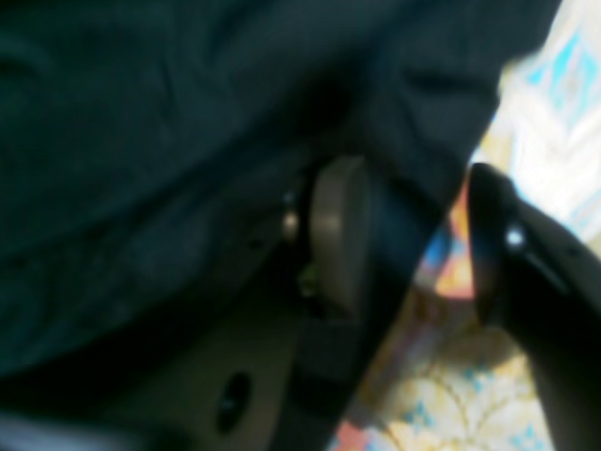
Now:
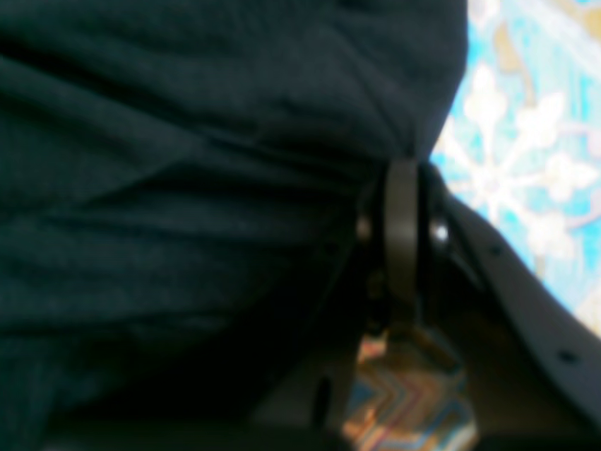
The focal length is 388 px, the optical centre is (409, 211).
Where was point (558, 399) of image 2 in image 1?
on the gripper
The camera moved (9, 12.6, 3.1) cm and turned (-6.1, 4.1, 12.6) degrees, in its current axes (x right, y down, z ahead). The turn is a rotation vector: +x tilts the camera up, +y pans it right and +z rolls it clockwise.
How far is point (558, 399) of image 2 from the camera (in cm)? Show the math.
Match in image 1: it moves with the camera, so can't triangulate
Depth ≈ 5.2 cm
